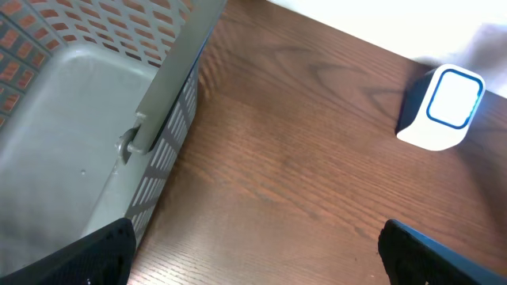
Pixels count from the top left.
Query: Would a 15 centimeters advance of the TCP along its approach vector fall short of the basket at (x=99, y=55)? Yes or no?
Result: Yes.
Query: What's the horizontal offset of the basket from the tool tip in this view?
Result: Left by 25.0 centimeters.
